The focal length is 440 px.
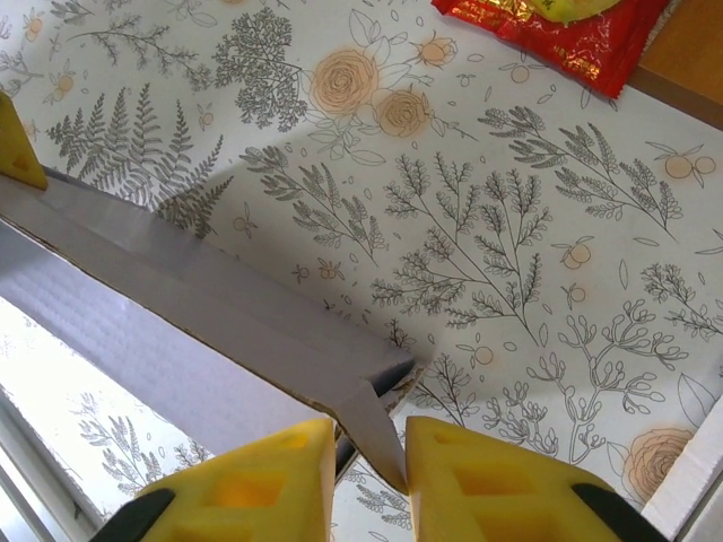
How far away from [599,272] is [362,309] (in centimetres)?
12.2

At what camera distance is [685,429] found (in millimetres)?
201

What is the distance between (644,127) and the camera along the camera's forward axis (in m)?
0.214

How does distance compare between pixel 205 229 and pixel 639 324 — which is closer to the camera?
pixel 639 324

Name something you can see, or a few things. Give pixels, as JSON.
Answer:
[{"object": "paper box", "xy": [170, 305]}]

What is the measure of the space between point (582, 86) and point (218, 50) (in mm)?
219

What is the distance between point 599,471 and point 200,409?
0.191 metres

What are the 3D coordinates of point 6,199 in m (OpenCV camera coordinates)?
(-0.114, -0.023, 0.139)

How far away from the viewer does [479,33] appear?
0.239 meters

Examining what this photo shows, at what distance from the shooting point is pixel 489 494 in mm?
72

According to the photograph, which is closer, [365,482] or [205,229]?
[365,482]

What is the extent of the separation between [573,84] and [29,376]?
15.27 inches

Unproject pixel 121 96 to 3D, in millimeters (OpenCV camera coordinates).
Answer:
(-167, -120, 300)

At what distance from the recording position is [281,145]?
26.5cm

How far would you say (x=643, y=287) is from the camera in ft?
0.686

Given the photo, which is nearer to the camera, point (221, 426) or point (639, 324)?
point (221, 426)

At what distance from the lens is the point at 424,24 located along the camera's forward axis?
247 mm

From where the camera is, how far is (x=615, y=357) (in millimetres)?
210
